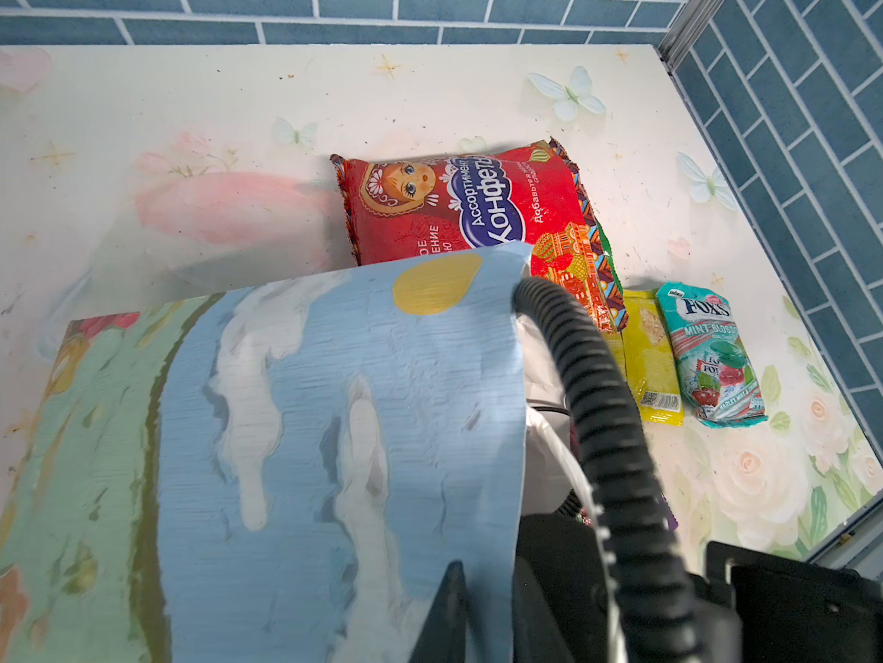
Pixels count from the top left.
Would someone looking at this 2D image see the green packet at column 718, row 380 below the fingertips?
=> No.
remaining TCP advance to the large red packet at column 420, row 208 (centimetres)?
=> Roughly 26.8 cm.
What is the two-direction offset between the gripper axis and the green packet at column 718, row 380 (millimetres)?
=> The sideways and vertical offset from the gripper's axis to the green packet at column 718, row 380 is 243 mm right and 110 mm down.
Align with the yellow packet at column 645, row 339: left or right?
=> The yellow packet at column 645, row 339? right.
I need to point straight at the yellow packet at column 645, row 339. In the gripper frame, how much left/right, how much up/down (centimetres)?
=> The sideways and vertical offset from the gripper's axis to the yellow packet at column 645, row 339 is 17.0 cm right and 7.8 cm down.
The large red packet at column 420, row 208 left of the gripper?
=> Yes
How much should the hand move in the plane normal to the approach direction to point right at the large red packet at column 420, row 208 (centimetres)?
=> The gripper should go 5.6 cm left and 5.0 cm up.
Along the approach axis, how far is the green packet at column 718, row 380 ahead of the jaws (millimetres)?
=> Approx. 273 mm.
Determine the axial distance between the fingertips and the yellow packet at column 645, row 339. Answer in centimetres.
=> Approximately 29.9 cm.
